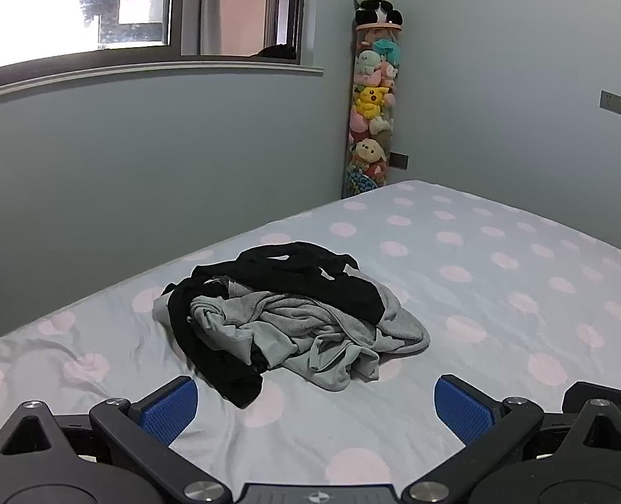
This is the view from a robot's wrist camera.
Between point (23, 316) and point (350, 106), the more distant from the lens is point (350, 106).
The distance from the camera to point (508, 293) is 0.7 meters.
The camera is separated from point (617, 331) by 0.5 meters.
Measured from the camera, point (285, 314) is 0.5 meters away.
